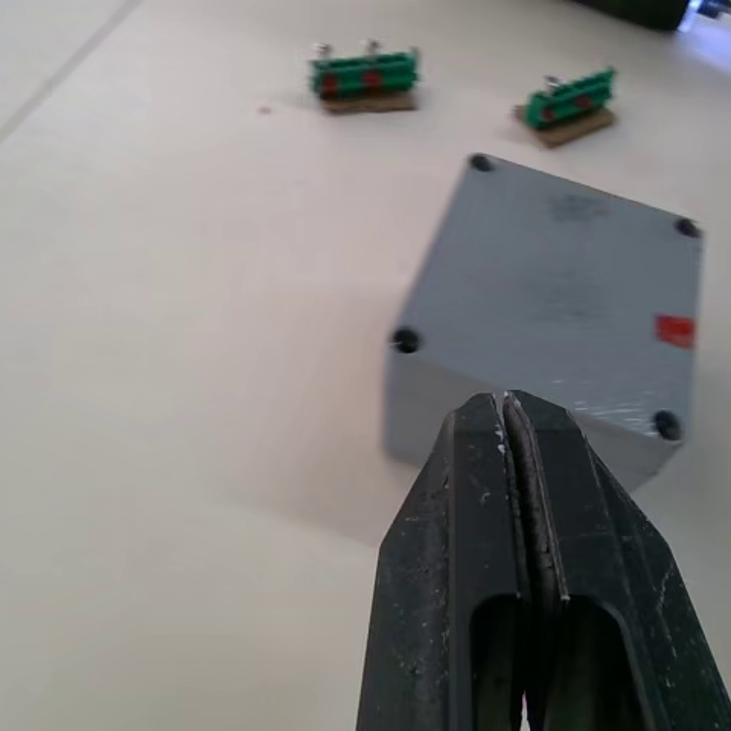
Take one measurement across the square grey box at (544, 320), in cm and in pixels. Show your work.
True span ≈ 6.5 cm
Edges: (405, 304), (691, 337)
Span in pixels = √((691 − 405)² + (337 − 304)²) = 288 px
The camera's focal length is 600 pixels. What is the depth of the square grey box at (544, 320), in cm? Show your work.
Depth = focal length × true span ÷ span in pixels = 600 × 6.5 ÷ 288 = 13.5 cm
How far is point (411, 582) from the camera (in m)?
0.06
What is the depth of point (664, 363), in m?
0.13
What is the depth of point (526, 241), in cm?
14.5
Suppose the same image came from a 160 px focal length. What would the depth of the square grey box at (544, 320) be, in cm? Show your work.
Depth = focal length × true span ÷ span in pixels = 160 × 6.5 ÷ 288 = 3.6 cm
